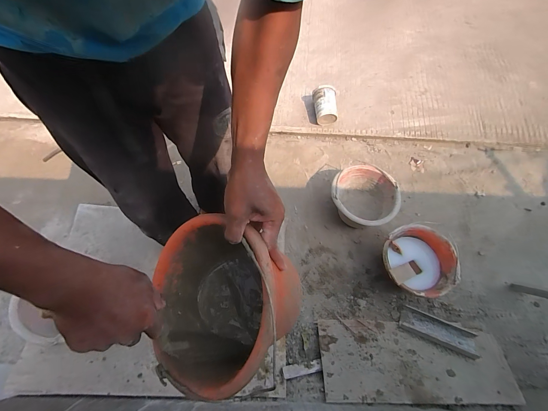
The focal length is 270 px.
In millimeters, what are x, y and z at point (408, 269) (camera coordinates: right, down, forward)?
(465, 220, 932)

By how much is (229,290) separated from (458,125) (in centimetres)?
142.8

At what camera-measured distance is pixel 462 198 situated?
4.114 feet

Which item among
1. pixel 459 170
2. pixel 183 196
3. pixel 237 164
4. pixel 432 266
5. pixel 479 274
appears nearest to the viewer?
pixel 237 164

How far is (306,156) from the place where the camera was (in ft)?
4.167

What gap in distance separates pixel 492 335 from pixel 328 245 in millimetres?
643

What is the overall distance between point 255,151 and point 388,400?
0.889 m

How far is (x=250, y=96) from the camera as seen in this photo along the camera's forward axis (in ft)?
1.096

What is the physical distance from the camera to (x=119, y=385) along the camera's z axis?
31.65 inches

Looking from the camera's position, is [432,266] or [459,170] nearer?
[432,266]

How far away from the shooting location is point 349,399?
816 millimetres

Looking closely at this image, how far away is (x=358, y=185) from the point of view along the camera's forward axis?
1.146 m

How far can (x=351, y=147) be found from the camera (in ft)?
4.217

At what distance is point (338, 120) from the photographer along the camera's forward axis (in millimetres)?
1327

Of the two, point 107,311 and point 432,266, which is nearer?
point 107,311

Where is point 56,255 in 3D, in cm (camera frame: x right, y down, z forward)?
(-19.7, 4.6, 24.4)

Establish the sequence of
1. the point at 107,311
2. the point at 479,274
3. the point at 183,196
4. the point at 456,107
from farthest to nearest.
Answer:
the point at 456,107 → the point at 479,274 → the point at 183,196 → the point at 107,311

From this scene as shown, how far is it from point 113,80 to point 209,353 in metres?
0.472

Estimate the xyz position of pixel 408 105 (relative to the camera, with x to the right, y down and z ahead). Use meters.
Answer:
(0.682, -0.507, 1.367)

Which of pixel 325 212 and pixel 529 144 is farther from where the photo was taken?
pixel 529 144

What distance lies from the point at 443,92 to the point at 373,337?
49.45 inches

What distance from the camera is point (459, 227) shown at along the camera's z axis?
115.3 cm

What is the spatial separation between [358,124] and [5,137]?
1.666 metres
